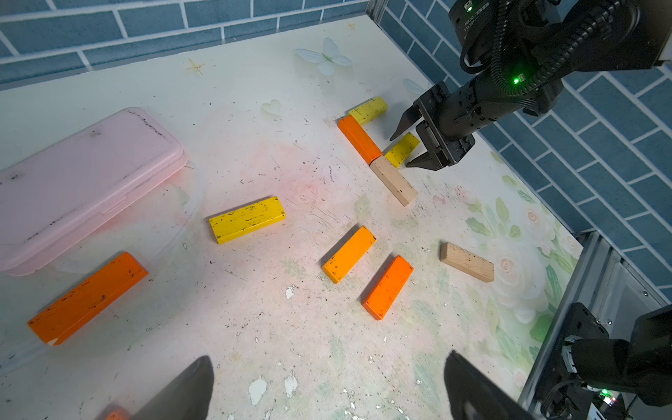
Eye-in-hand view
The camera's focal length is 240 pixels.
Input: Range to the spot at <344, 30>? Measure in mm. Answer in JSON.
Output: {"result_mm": 524}
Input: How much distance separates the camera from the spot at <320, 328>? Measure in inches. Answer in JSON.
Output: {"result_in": 11.3}
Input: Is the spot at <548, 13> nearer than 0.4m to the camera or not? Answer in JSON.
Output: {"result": true}
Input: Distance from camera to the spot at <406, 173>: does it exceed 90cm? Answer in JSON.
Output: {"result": false}
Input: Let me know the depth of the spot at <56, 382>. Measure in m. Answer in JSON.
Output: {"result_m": 0.209}
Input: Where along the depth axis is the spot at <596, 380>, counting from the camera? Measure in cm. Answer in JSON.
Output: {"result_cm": 33.0}
